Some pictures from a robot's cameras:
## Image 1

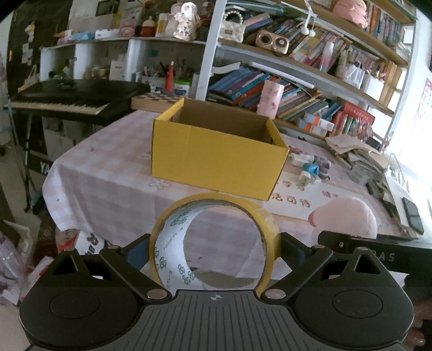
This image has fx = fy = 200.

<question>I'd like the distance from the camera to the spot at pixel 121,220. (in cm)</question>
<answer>~39.1 cm</answer>
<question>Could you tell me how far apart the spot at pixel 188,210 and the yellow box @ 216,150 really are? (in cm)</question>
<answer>~21.7 cm</answer>
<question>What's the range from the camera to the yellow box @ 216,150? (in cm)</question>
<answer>~33.4 cm</answer>
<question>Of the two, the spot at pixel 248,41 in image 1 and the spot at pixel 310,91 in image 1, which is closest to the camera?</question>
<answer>The spot at pixel 248,41 in image 1</answer>
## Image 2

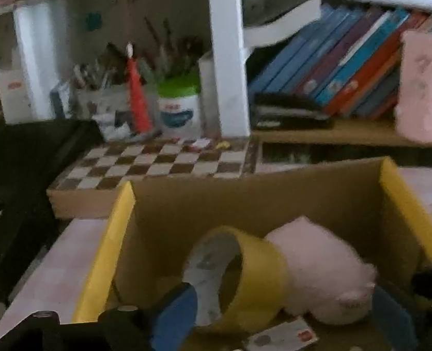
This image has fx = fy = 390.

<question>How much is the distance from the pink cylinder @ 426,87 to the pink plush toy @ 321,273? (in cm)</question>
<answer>~35.1 cm</answer>
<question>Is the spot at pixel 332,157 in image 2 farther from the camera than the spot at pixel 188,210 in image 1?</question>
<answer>Yep</answer>
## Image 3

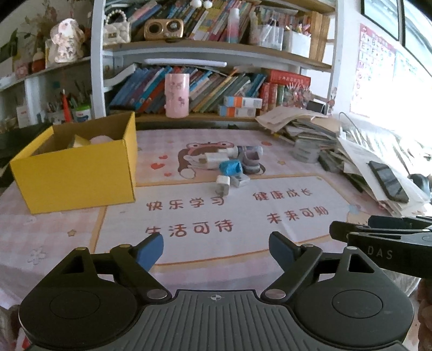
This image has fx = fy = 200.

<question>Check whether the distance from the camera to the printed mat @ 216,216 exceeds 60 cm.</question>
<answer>Nope</answer>
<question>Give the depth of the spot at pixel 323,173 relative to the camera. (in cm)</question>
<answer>~48.8 cm</answer>
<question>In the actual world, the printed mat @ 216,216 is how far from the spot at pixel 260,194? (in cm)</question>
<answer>~11.1 cm</answer>
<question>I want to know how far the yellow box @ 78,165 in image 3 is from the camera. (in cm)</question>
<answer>~26.6 cm</answer>
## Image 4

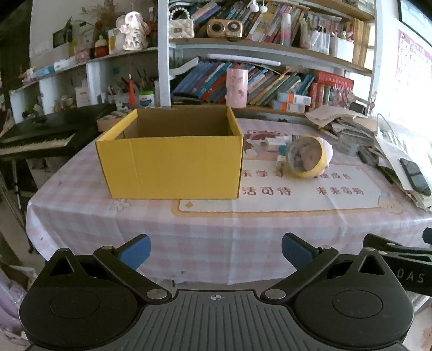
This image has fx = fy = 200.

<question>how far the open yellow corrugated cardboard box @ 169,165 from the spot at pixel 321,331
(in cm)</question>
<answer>~29.4 cm</answer>
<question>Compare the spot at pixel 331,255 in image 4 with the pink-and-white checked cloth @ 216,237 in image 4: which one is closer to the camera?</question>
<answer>The spot at pixel 331,255 in image 4</answer>
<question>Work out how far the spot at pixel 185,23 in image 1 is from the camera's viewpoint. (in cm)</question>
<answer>~60.4 cm</answer>
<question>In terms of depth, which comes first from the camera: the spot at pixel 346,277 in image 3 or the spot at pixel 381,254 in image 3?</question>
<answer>The spot at pixel 346,277 in image 3</answer>
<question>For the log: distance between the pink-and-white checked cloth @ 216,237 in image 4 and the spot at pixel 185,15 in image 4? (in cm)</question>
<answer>~80.6 cm</answer>
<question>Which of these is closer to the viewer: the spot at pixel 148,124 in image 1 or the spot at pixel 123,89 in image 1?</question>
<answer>The spot at pixel 148,124 in image 1</answer>
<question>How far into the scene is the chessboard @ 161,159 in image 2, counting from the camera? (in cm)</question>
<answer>~52.7 cm</answer>
